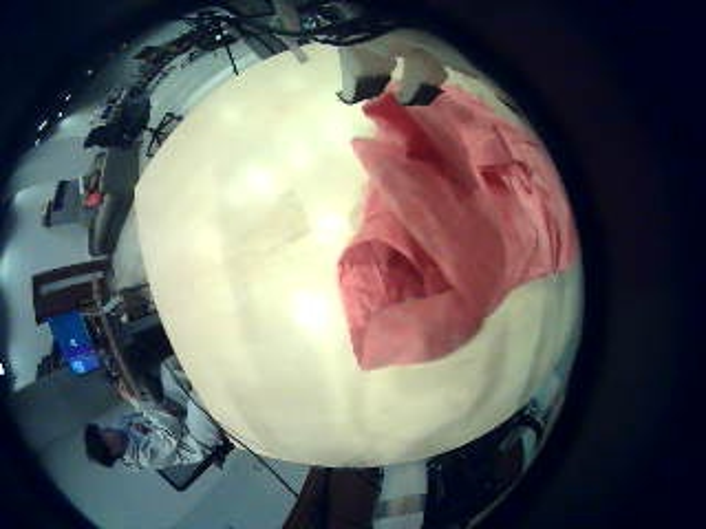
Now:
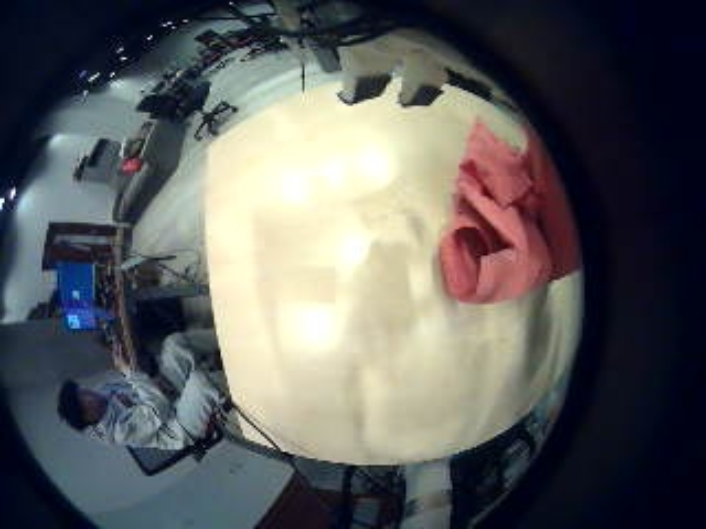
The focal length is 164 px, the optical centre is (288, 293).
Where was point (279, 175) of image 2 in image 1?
[181, 219]
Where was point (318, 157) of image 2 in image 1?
[207, 190]
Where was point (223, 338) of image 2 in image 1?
[188, 371]
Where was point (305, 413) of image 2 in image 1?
[264, 428]
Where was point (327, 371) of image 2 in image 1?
[265, 397]
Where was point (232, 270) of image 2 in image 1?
[174, 315]
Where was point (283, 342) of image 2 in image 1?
[226, 375]
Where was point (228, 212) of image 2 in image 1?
[157, 262]
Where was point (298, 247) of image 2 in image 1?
[209, 294]
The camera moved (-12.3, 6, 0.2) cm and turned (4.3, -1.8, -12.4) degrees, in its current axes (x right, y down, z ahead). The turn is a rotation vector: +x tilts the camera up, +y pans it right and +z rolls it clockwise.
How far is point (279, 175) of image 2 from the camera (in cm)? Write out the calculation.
Same point in image 1: (181, 219)
Lens distortion: too large to triangulate
Depth ≈ 23.8 cm
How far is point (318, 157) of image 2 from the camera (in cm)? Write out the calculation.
Same point in image 1: (207, 190)
Lens distortion: too large to triangulate
Depth ≈ 20.7 cm
